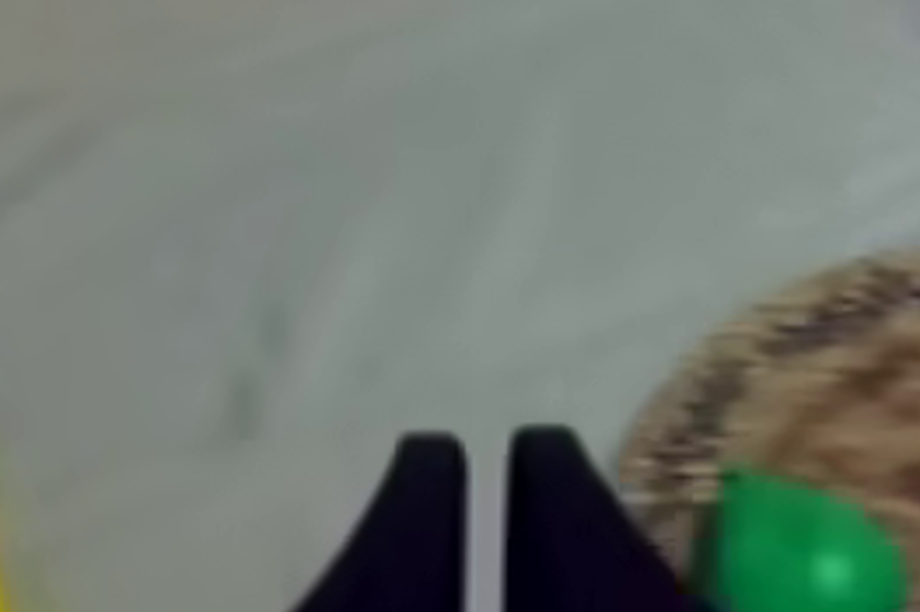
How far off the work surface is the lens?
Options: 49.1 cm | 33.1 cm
49.1 cm
